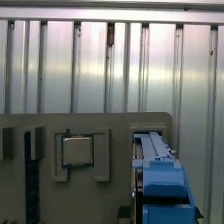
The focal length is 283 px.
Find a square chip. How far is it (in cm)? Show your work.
Position in the image: (78, 149)
Edge pixels: (62, 151), (92, 151)
Span in pixels = 92 − 62 = 30 px
True span ≈ 3.3 cm
Depth = focal length × true span ÷ span in pixels = 283 × 3.3 ÷ 30 = 31.1 cm
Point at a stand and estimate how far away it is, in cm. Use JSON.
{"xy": [12, 177], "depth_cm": 32.5}
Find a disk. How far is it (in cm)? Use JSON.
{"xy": [161, 214], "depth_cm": 11.4}
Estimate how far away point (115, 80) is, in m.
0.33
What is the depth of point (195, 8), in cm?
33.1
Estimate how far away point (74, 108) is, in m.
0.33
